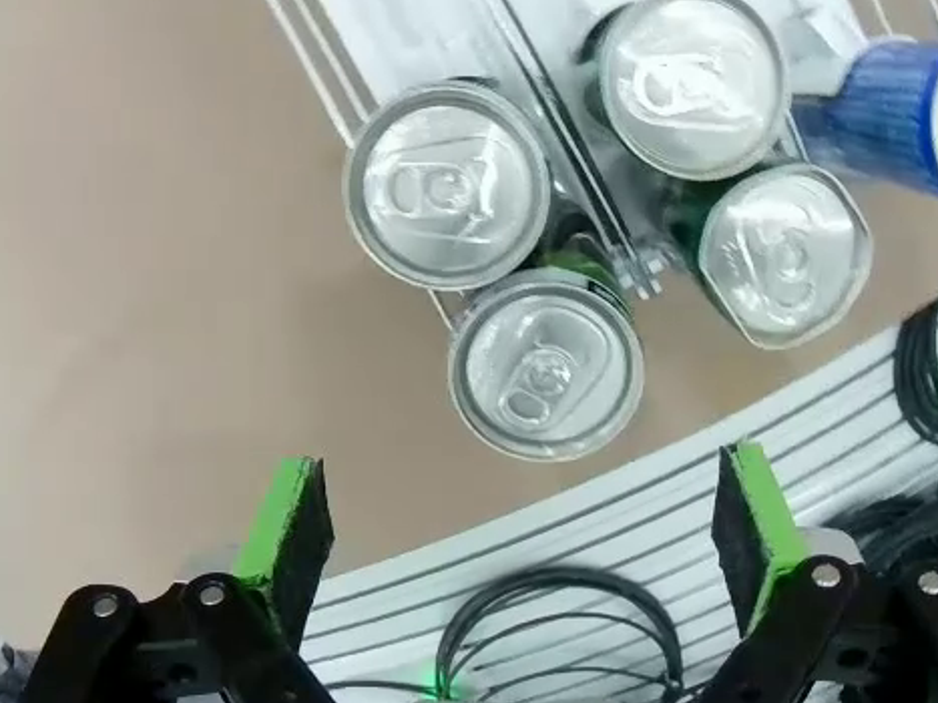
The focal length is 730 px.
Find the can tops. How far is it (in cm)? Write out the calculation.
Location: (545, 360)
Edge pixels: (478, 435), (611, 302)
Size in the image = √((611 - 478)² + (435 - 302)²) = 188 px
True size ≈ 5.4 cm
Depth = focal length · true size / size in the image = 730 · 5.4 / 188 = 21.0 cm
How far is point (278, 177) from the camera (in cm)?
34.8
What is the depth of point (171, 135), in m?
0.35
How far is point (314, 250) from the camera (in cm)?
35.4
